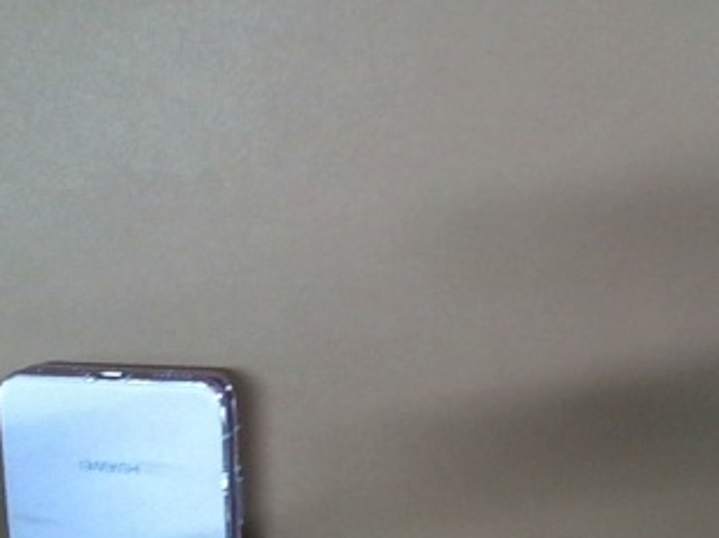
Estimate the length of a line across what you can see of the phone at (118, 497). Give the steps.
True span ≈ 7.7 cm
Edges: (5, 497), (242, 497)
Span in the image = 242 − 5 = 237 px
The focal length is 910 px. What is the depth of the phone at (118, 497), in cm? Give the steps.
Depth = focal length × true span / span in the image = 910 × 7.7 / 237 = 29.6 cm
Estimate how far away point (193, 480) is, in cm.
28.7
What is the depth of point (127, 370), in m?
0.294
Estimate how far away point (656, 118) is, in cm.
28.1
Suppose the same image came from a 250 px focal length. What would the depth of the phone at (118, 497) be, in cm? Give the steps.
Depth = focal length × true span / span in the image = 250 × 7.7 / 237 = 8.1 cm
